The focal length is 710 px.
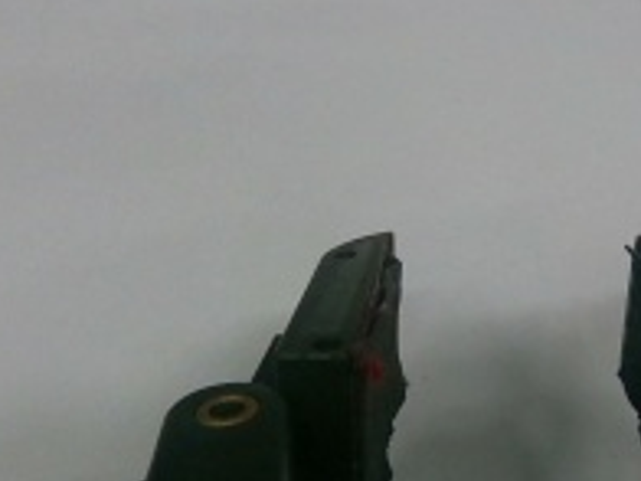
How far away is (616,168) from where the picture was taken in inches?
5.56

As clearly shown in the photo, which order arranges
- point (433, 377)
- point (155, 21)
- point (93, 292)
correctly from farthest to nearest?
point (155, 21)
point (93, 292)
point (433, 377)

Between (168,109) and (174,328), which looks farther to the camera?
(168,109)

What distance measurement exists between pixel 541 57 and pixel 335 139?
5.5cm

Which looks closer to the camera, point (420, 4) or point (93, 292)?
point (93, 292)

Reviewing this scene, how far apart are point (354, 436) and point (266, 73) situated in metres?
0.12

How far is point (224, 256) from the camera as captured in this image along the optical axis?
140 millimetres

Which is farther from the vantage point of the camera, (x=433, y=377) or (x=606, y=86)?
(x=606, y=86)

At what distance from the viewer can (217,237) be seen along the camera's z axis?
0.14 metres

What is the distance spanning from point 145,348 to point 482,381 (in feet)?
0.19

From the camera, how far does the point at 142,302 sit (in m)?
0.14

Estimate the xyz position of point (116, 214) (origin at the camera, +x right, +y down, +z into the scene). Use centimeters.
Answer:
(-3.9, -0.5, 15.0)

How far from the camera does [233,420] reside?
0.208ft

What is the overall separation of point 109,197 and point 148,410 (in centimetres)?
5.0

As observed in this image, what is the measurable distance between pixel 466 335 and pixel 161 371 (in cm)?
5.2

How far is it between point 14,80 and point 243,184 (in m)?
0.07

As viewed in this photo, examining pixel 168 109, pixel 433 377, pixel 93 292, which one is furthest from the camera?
pixel 168 109

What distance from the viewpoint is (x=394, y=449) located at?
11.1 cm

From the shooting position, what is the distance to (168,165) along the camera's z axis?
15.7 centimetres

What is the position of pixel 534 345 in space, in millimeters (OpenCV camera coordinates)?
(37, 18, 119)

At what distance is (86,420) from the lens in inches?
4.80

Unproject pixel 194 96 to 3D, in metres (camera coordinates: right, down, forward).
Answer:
(-0.028, -0.033, 0.170)

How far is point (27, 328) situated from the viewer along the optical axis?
0.442 feet
